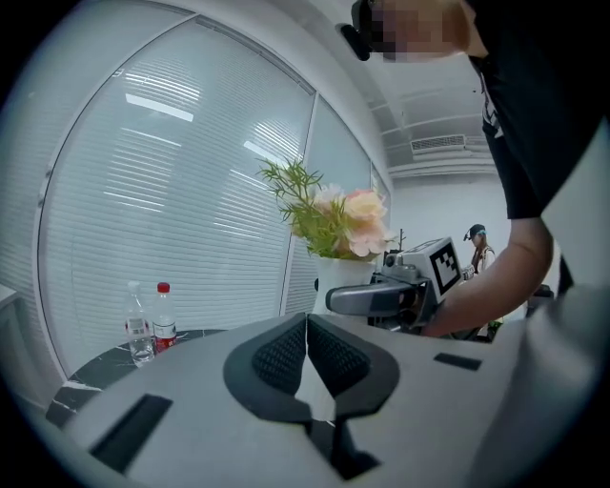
The camera is separated from the spot at pixel <251, 305> by 26.2 inches.
The camera is separated from the spot at pixel <335, 111> by 44.0 inches.
The camera is separated from the spot at pixel <267, 274> by 28.8 inches.
The camera is separated from the spot at pixel <391, 152> by 97.9 inches.
The camera is separated from the spot at pixel <350, 184> by 51.8 inches.
The camera is separated from the spot at pixel <360, 274> by 5.4 inches.
